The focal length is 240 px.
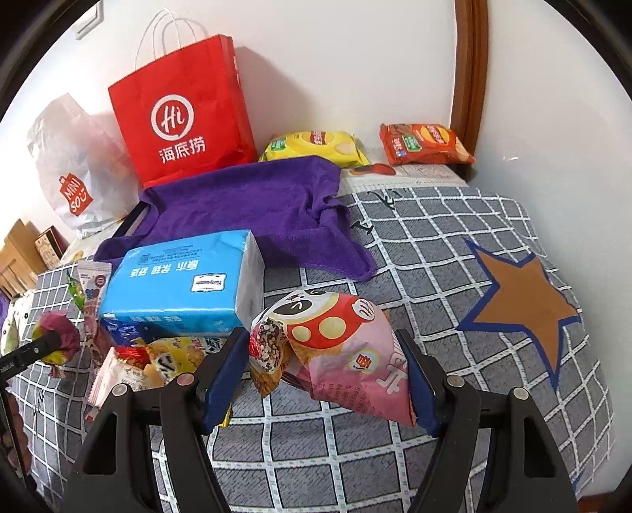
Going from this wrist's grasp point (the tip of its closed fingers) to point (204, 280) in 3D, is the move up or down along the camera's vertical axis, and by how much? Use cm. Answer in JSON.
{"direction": "up", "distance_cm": 2.8}

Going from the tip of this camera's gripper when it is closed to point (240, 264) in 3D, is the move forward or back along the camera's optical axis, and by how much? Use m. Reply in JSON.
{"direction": "forward", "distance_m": 0.048}

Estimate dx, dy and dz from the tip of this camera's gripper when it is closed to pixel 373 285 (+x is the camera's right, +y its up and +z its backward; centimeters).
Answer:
(4.7, 2.1, -9.3)

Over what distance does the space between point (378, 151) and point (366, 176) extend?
0.14 m

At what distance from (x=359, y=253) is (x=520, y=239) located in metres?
0.24

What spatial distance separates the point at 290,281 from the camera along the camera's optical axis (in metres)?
0.23

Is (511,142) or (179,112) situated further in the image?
(511,142)

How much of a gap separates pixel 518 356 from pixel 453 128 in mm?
527

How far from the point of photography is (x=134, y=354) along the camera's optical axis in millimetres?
158

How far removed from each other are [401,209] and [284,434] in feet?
0.93

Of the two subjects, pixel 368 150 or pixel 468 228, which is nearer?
pixel 468 228

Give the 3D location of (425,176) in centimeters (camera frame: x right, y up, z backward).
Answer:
(18.5, 16.4, -38.2)

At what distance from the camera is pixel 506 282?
0.21 metres

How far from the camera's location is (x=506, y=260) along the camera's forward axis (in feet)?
0.76

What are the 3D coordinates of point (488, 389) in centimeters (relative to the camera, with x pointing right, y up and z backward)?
(12.9, -9.3, -13.7)

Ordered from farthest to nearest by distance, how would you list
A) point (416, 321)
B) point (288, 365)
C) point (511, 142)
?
point (511, 142), point (416, 321), point (288, 365)

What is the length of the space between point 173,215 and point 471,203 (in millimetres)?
473

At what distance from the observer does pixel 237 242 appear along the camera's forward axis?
193mm

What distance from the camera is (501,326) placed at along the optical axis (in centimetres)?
17.3

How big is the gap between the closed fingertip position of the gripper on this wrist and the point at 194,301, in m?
0.10

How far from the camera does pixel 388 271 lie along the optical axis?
0.743 ft

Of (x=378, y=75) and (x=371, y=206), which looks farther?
(x=378, y=75)

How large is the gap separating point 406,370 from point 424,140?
467mm

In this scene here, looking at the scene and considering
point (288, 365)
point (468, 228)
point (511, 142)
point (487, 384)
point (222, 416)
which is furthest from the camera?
point (511, 142)

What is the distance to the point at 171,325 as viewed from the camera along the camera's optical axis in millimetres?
163

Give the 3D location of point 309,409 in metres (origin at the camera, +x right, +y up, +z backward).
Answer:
(-0.008, -0.100, -0.153)

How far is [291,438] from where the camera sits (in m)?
0.14
